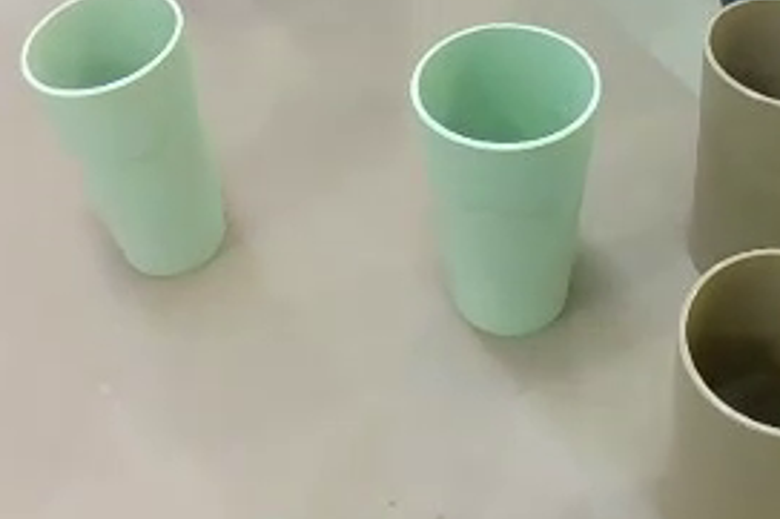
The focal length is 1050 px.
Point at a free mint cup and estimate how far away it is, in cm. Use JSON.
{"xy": [506, 93], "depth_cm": 54.2}
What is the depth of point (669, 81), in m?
0.672
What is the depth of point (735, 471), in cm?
39.2
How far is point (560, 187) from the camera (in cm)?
48.8
